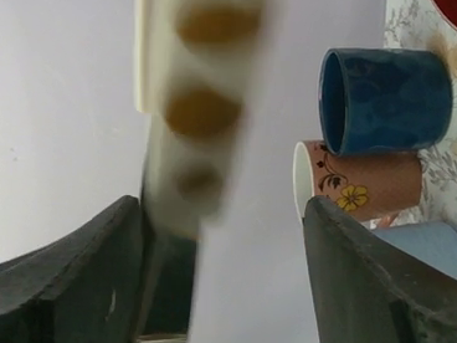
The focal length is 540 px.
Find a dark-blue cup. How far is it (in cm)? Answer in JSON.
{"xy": [384, 86], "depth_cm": 41.0}
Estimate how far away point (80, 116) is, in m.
0.607
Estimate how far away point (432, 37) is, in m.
0.444
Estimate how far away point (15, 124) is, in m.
0.604
